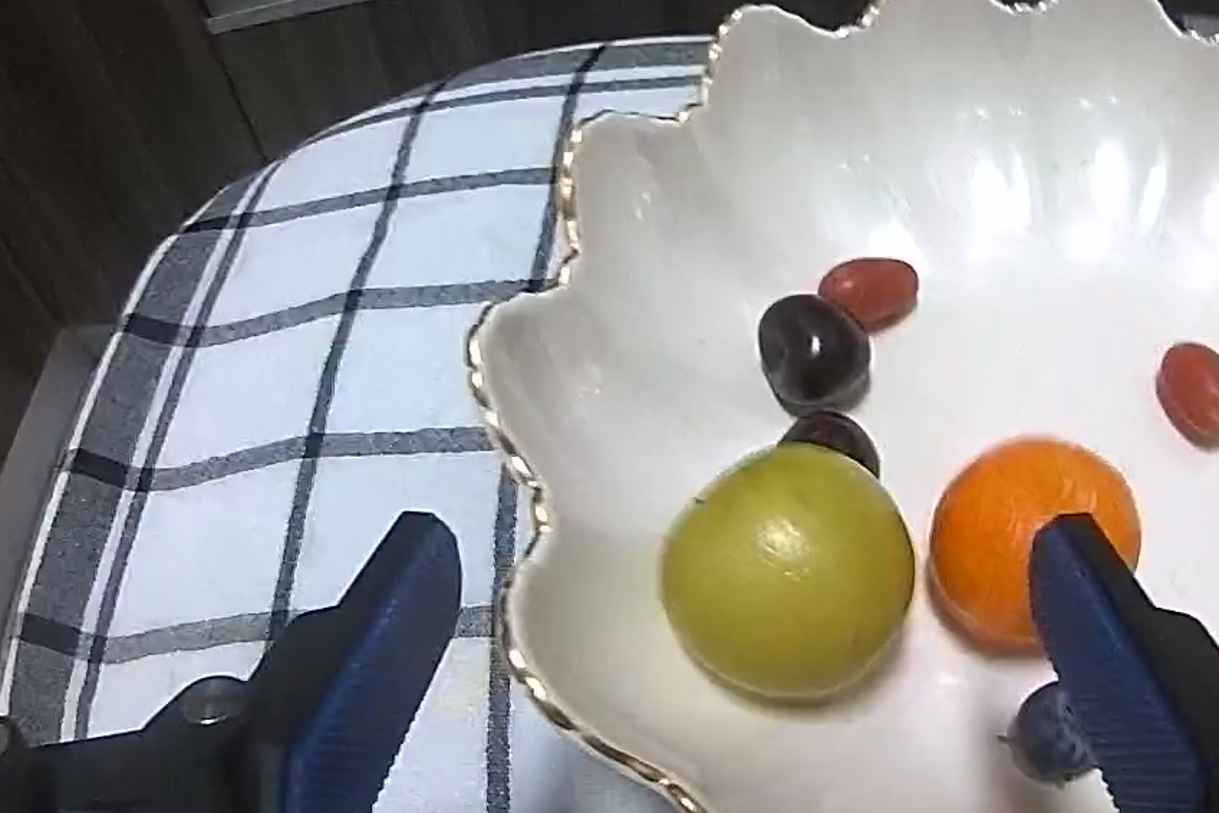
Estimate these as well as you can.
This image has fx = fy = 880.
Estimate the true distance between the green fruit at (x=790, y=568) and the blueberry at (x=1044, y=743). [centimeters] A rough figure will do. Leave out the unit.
7
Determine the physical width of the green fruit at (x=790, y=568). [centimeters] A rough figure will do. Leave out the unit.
5
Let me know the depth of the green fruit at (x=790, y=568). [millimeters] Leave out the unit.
148
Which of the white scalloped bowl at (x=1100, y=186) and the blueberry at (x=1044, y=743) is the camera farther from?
white scalloped bowl
